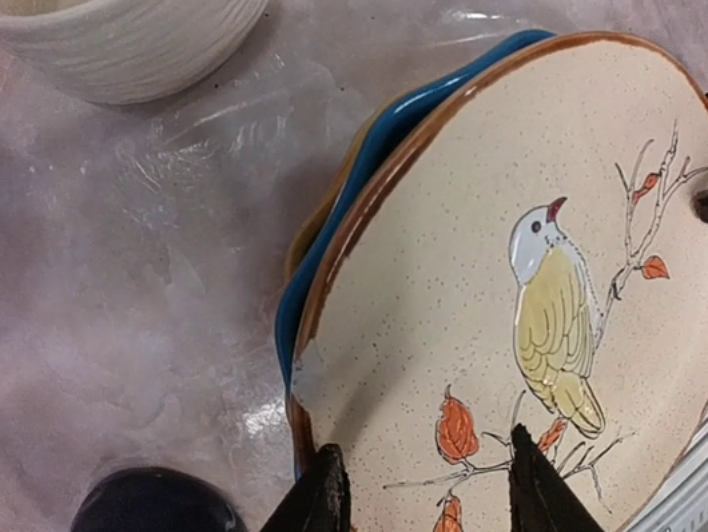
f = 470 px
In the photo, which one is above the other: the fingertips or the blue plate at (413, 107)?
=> In the photo, the blue plate at (413, 107) is above the fingertips.
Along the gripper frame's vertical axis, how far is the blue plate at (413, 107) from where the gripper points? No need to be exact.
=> The gripper should go 7 centimetres up.
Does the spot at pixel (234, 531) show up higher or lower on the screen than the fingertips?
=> The spot at pixel (234, 531) is lower in the 2D image.
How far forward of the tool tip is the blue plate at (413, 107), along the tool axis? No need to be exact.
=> 4 centimetres from the fingertips.
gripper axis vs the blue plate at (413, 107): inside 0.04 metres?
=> nope
